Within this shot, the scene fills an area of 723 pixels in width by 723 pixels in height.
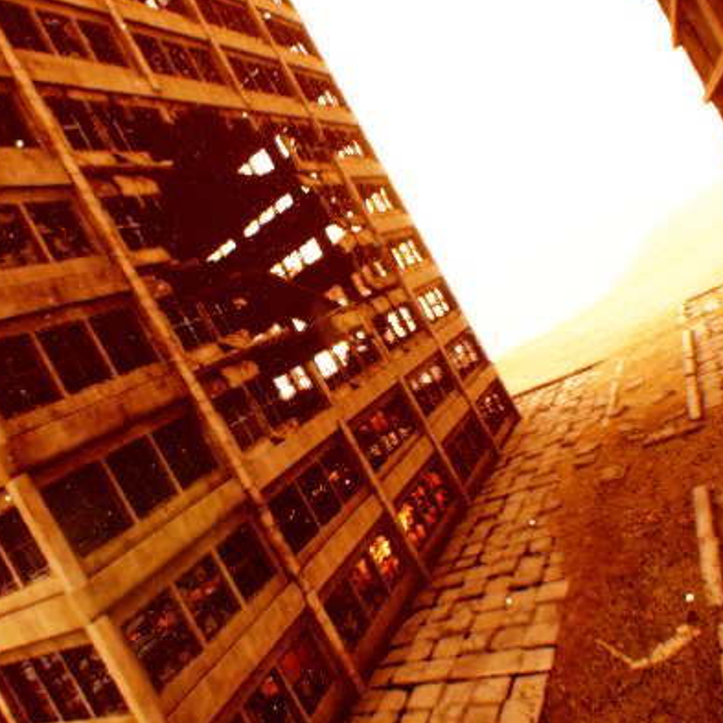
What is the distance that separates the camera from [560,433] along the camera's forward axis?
26.3m

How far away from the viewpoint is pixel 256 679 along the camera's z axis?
1258 centimetres

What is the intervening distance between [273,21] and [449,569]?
2604cm

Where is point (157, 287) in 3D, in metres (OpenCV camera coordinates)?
(-5.45, -1.93, 15.06)

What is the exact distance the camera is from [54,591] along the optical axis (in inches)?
419

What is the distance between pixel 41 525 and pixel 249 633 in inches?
207

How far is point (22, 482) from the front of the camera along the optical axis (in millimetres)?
10158

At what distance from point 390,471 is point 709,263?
54416mm

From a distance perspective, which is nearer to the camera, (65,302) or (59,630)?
(59,630)

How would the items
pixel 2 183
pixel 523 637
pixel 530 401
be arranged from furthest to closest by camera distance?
pixel 530 401, pixel 523 637, pixel 2 183

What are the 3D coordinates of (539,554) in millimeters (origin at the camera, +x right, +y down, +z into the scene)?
(4930, 5495, 17190)

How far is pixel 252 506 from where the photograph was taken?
14.5m

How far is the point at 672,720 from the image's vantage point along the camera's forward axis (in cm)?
991

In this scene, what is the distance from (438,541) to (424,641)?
5.38 m

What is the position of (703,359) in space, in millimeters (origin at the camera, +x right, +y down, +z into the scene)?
(13846, -29, 25908)

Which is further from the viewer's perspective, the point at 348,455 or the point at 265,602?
the point at 348,455

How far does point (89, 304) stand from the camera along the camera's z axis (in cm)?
1312

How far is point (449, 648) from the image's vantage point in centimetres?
1483

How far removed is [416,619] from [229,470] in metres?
7.26

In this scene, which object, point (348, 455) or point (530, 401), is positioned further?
point (530, 401)

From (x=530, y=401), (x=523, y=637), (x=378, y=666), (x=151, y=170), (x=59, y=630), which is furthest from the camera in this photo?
(x=530, y=401)

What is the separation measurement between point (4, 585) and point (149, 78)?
18095 mm

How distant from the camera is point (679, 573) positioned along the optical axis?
13.0 m
